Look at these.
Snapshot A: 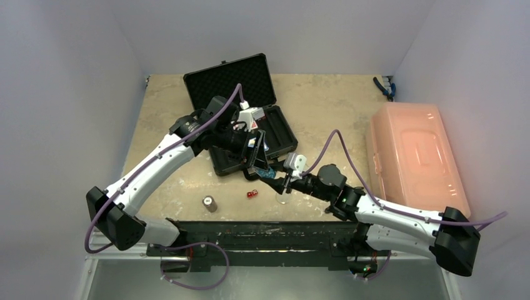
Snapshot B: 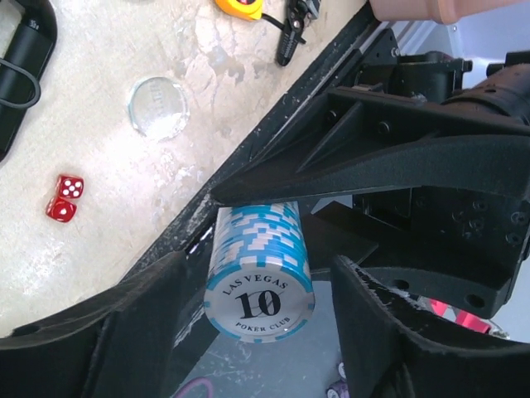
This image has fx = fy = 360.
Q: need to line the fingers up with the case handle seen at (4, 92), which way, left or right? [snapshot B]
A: Left
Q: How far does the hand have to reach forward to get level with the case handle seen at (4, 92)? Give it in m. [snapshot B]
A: 0.138 m
